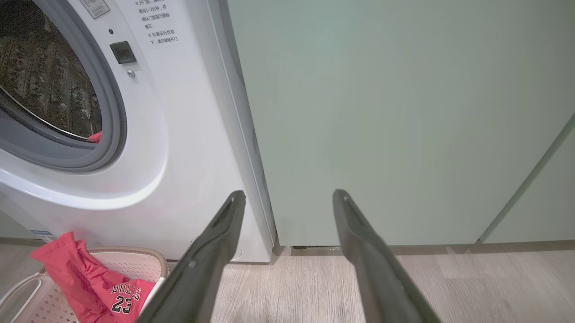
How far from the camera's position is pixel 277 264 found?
1.890 ft

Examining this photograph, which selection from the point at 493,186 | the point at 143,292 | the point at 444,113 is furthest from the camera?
the point at 143,292

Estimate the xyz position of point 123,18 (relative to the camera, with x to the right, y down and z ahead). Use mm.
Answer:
(-178, -175, 225)

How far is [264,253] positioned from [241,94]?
36.4 cm

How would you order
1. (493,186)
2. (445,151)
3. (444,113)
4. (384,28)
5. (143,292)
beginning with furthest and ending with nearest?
(143,292) → (493,186) → (445,151) → (444,113) → (384,28)

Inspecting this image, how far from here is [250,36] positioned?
229 millimetres

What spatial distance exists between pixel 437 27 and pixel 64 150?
623 mm

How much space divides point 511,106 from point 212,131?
387 millimetres

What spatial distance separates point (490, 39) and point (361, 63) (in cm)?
13.5

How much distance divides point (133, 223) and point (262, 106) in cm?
39.1

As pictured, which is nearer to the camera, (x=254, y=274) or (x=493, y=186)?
(x=493, y=186)

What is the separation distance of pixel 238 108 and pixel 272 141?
0.209 feet

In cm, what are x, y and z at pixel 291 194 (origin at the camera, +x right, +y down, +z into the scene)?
(0.5, 2.6, 38.9)

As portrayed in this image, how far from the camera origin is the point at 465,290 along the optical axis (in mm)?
481

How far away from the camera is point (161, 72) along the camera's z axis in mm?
245

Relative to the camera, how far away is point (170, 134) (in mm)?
301

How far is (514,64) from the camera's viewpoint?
0.762 ft

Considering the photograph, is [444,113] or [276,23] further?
[444,113]

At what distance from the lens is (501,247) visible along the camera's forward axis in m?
0.55

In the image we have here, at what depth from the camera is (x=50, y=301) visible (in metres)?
0.45

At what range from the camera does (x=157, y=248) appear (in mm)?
529

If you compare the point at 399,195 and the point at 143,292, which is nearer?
the point at 399,195

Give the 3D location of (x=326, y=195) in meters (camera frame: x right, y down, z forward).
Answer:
(0.067, 0.027, 0.387)
